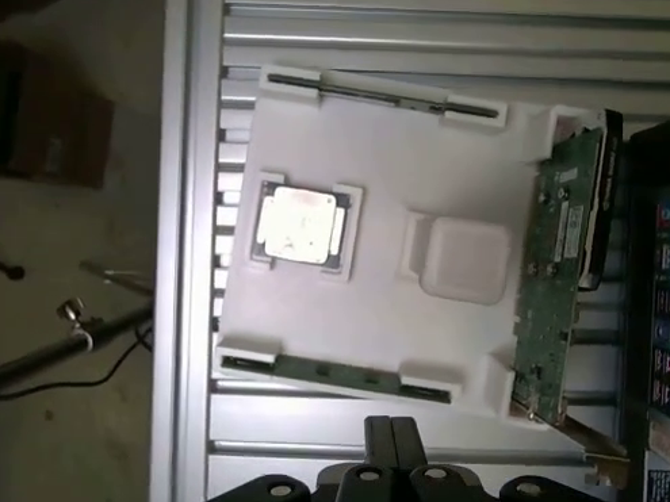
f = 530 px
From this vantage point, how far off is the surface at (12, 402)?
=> About 1.27 metres
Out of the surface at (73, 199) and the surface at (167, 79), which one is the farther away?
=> The surface at (73, 199)
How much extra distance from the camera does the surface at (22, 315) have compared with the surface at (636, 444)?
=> About 0.93 metres
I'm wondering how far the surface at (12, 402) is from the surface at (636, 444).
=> About 1.35 metres
